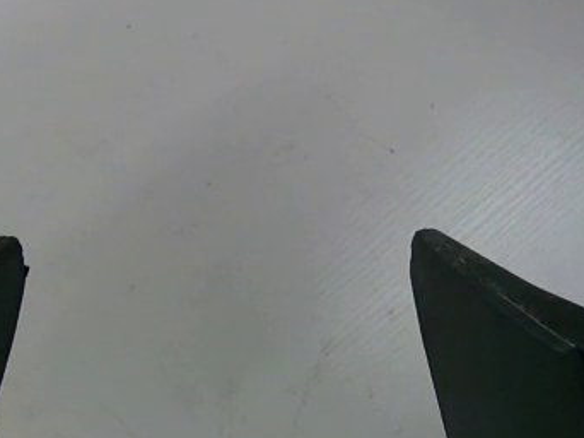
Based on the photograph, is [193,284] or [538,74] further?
[193,284]

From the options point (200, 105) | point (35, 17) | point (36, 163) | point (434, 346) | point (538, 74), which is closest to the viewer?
point (434, 346)

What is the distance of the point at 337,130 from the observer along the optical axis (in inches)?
17.21

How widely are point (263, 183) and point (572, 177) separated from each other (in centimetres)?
18.4

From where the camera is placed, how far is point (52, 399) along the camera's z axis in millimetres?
454

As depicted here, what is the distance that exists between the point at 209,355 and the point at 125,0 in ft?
0.930

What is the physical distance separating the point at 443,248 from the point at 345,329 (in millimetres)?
282

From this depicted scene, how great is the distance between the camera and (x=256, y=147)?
0.452 meters

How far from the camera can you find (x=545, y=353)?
89 mm

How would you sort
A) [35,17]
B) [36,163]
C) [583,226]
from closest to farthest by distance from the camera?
[583,226]
[36,163]
[35,17]

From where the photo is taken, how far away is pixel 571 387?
83 mm

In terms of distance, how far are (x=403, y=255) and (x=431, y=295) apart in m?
0.271

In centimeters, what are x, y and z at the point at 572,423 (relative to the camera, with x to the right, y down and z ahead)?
(3.2, 2.3, 8.3)

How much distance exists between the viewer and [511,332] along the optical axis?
0.099m

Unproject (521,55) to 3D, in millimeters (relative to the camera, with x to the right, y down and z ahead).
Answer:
(139, -99, 413)

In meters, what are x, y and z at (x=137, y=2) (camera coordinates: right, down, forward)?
(-0.122, -0.170, 0.512)

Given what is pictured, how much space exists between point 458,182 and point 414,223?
36 millimetres

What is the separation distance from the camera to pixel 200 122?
1.541ft

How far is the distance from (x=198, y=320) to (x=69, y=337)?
0.322 feet

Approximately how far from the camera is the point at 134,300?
1.485ft

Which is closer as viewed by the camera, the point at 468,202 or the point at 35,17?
the point at 468,202

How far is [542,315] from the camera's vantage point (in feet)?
0.323
